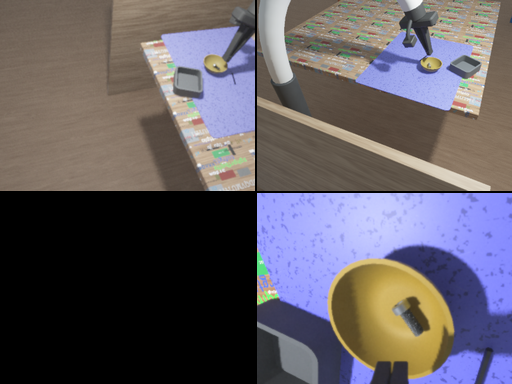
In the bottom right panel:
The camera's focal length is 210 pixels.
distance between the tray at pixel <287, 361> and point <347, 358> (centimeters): 8.2
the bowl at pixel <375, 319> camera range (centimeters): 16.3
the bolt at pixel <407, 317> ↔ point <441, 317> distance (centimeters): 2.2
